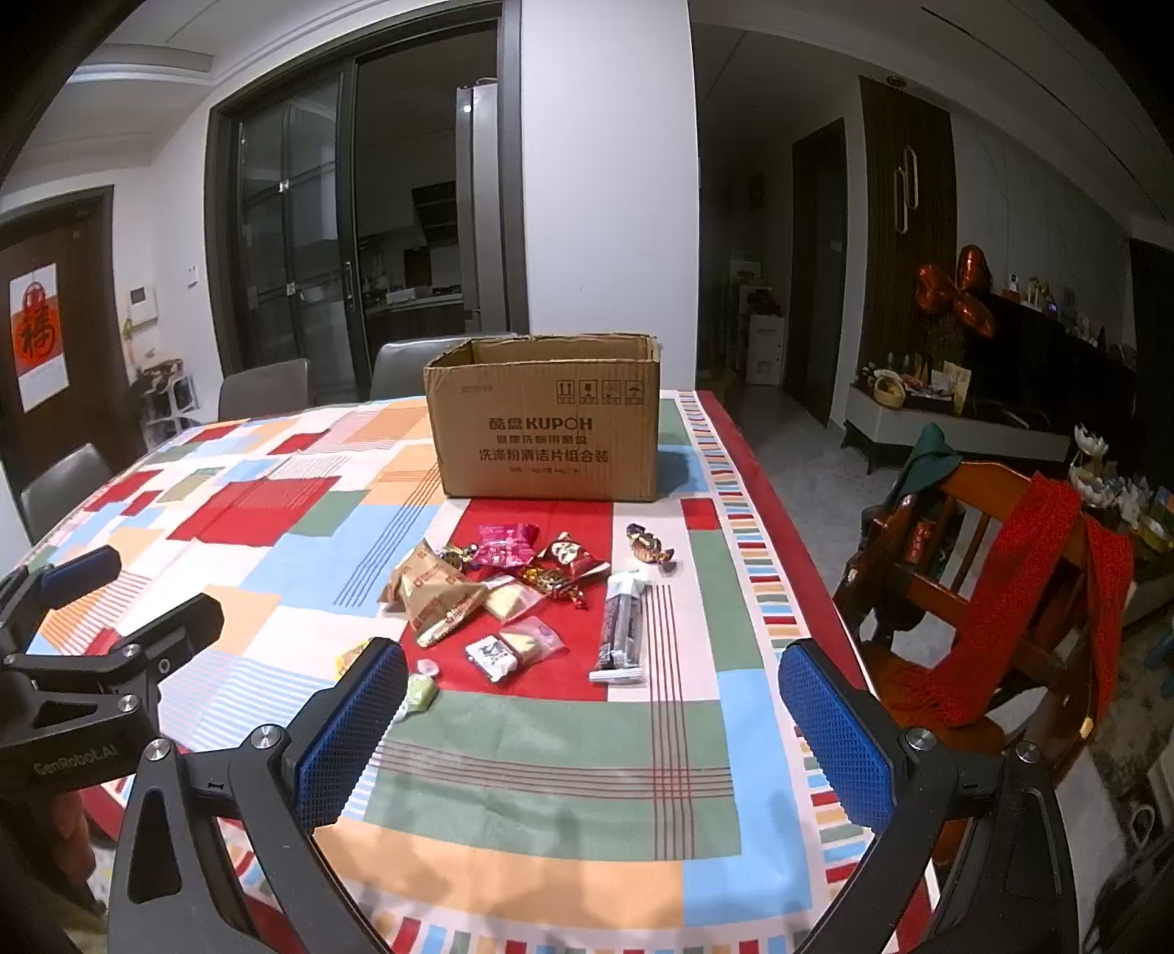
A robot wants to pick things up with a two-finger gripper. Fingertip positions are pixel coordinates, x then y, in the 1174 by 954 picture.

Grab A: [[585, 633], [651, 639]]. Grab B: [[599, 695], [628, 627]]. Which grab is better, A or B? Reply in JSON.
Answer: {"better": "A", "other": "finger_hits_object"}

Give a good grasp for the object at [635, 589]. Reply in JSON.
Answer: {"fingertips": [[578, 618], [662, 630]]}

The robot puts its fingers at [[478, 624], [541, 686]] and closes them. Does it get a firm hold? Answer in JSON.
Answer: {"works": true}

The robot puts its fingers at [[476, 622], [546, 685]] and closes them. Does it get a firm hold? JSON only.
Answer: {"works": true}

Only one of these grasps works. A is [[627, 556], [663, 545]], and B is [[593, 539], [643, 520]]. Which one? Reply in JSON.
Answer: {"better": "A", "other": "misses"}

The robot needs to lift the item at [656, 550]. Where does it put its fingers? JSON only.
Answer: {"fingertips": [[619, 550], [683, 554]]}

